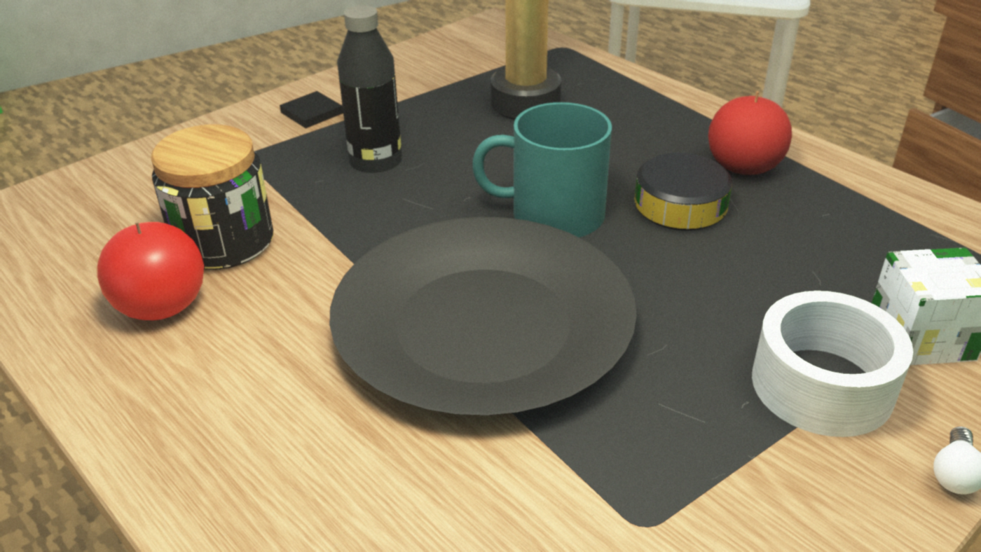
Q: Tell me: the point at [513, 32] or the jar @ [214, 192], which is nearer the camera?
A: jar @ [214, 192]
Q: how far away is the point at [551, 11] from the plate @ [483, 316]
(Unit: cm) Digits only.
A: 258.4
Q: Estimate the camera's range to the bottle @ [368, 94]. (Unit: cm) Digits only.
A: 85.3
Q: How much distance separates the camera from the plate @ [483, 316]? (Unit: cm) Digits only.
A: 72.6
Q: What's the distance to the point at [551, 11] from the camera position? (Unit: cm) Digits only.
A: 312.6
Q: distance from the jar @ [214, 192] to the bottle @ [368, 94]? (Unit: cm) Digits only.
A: 19.0
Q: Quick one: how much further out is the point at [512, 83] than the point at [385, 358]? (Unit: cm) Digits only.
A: 29.7
